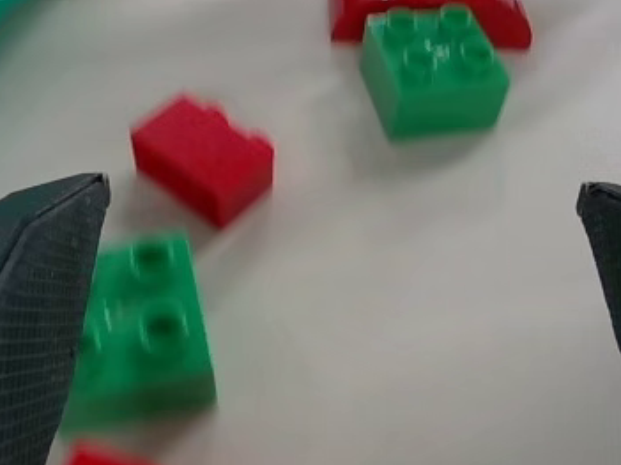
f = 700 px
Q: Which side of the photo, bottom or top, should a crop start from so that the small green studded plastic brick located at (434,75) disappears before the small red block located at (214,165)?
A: top
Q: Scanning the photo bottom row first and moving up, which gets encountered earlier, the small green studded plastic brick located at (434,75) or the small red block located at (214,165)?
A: the small red block
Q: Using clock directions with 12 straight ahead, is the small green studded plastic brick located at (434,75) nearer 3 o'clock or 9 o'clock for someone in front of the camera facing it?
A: 9 o'clock
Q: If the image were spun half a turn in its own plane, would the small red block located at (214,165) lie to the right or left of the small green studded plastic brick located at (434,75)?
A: right
